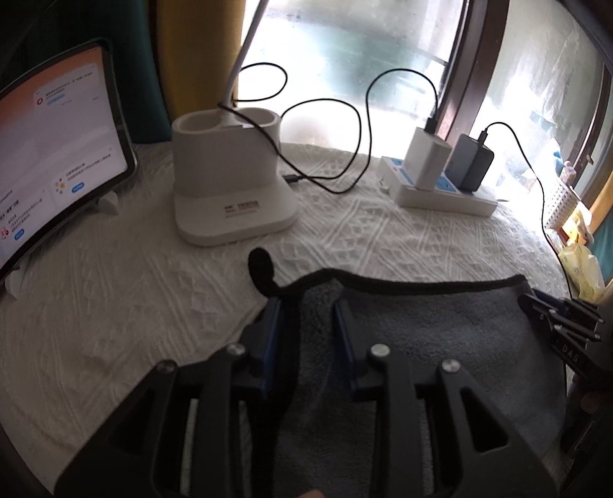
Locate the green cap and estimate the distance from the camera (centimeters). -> not in frame
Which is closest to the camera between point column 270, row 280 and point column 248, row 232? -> point column 270, row 280
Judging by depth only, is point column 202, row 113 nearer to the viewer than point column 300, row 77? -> yes
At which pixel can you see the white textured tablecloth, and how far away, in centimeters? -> column 114, row 307, 11.3 centimeters
